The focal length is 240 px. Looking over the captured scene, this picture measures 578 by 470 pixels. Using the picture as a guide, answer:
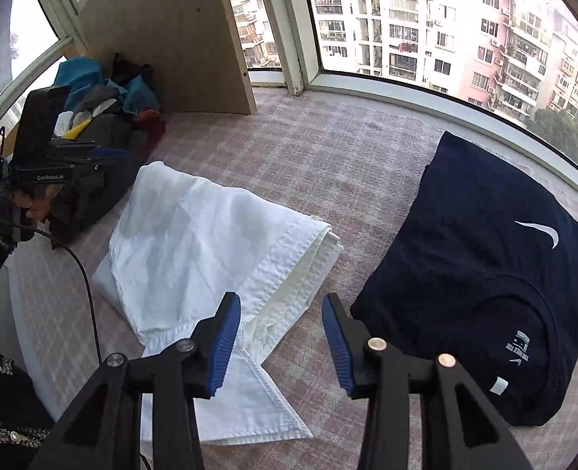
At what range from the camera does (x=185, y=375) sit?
0.063 metres

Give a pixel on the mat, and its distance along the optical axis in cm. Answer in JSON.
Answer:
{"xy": [299, 161], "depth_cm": 29.0}

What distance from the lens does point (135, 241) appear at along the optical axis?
0.746 ft

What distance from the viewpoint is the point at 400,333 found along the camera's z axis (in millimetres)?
162

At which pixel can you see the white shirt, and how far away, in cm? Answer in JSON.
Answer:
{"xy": [200, 256], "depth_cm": 20.0}

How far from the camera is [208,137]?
0.359 metres

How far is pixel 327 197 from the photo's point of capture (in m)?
0.256

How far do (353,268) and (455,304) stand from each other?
0.318 feet

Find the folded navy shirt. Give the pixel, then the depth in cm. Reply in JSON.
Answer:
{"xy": [478, 280], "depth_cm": 15.7}

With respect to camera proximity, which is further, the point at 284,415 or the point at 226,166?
the point at 226,166

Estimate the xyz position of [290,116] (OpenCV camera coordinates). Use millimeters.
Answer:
(4, -181, 343)

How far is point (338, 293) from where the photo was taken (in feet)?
0.669

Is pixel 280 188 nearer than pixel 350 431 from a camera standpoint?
No

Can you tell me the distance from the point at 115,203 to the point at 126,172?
0.058 m

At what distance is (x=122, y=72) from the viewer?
0.344 metres

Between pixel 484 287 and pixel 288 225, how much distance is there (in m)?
0.180

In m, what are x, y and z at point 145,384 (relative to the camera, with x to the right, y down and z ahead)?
(-0.047, 0.049, 0.059)

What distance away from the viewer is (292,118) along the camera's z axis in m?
0.338

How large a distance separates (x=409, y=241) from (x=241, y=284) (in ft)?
0.476

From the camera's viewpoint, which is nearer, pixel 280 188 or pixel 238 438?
pixel 238 438
